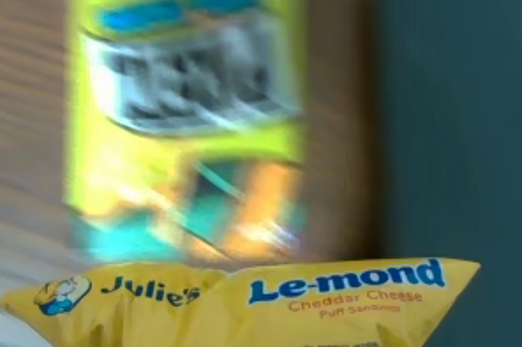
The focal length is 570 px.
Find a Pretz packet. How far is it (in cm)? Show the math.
Pixel: (186, 20)
Opposite edges: (68, 55), (303, 57)
Apparent span = √((303 − 68)² + (57 − 55)²) = 235 px
Real span ≈ 8.0 cm
Distance = focal length × real span ÷ apparent span = 570 × 8.0 ÷ 235 = 19.4 cm
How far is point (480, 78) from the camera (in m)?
0.24
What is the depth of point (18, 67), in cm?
21.4
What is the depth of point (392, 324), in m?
0.08
